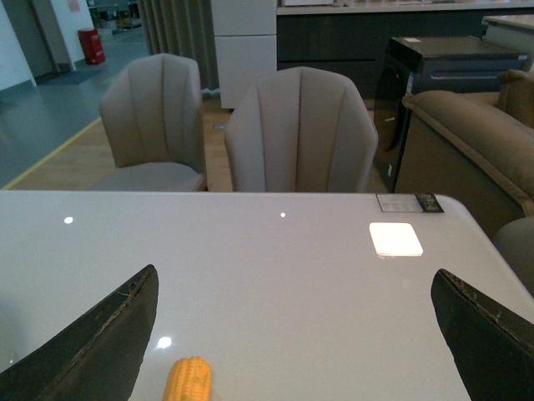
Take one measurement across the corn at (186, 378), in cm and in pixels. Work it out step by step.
Physical span ≈ 4.9 cm
Edges: (168, 378), (212, 378)
Span in pixels = 212 − 168 = 44 px
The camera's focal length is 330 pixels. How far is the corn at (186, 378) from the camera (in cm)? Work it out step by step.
Depth = focal length × physical span ÷ span in pixels = 330 × 4.9 ÷ 44 = 36.8 cm
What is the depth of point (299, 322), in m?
0.500
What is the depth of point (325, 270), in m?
0.593
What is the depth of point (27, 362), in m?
0.063
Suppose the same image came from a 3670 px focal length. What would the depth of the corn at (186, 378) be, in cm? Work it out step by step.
Depth = focal length × physical span ÷ span in pixels = 3670 × 4.9 ÷ 44 = 408.7 cm
